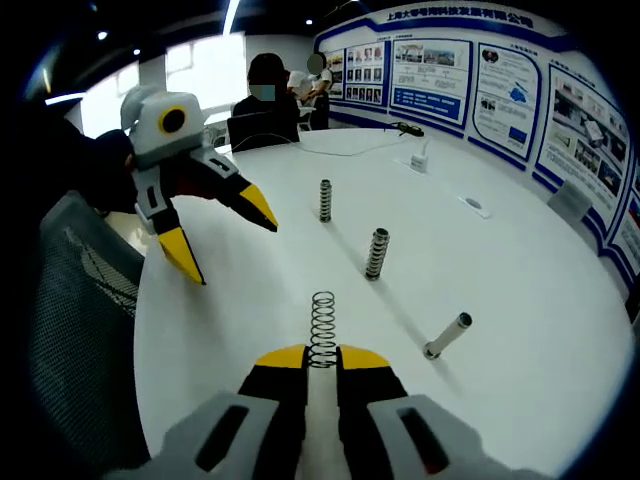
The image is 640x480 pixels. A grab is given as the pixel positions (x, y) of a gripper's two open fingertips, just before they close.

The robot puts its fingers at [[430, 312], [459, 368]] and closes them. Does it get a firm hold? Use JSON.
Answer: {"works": true}

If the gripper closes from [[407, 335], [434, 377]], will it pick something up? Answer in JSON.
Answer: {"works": false, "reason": "misses"}

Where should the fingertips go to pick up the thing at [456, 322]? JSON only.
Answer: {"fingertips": [[431, 321], [458, 357]]}

